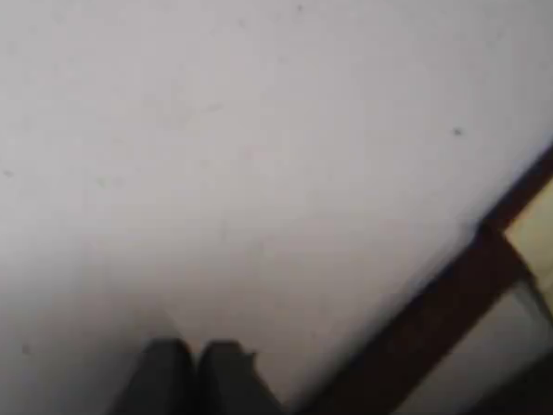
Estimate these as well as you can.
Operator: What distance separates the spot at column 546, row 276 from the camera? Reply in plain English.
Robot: The image puts the spot at column 546, row 276 at a depth of 14.2 cm.
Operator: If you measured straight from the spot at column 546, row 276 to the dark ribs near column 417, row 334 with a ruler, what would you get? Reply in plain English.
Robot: The 3D distance between the spot at column 546, row 276 and the dark ribs near column 417, row 334 comes to 2.4 cm.
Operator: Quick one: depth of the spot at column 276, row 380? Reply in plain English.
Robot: In this image, the depth of the spot at column 276, row 380 is roughly 12.9 cm.
